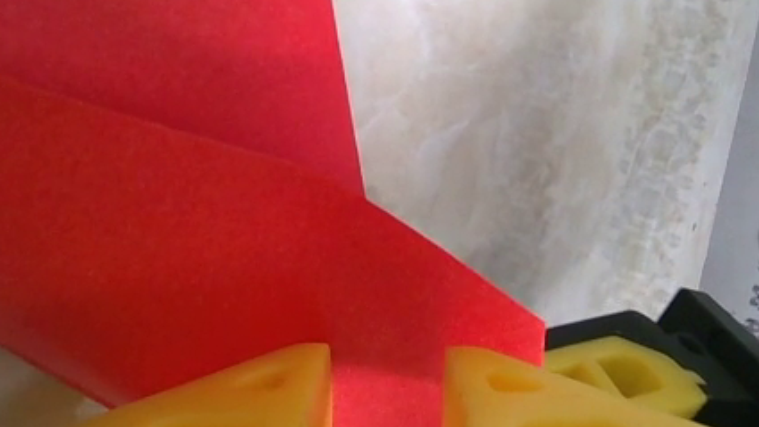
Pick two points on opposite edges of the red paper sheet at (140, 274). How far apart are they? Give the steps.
Real size ≈ 3.1 cm
Edges: (80, 386), (211, 142)
Size in pixels = √((211 − 80)² + (386 − 142)²) = 277 px
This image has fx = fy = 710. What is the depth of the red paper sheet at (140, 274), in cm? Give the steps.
Distance = focal length × real size ÷ size in pixels = 710 × 3.1 ÷ 277 = 7.9 cm
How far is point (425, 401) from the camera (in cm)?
10.8
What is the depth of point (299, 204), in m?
0.090
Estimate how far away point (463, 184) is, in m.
0.163
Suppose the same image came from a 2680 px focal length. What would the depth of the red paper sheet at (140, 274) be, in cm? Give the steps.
Distance = focal length × real size ÷ size in pixels = 2680 × 3.1 ÷ 277 = 30.0 cm
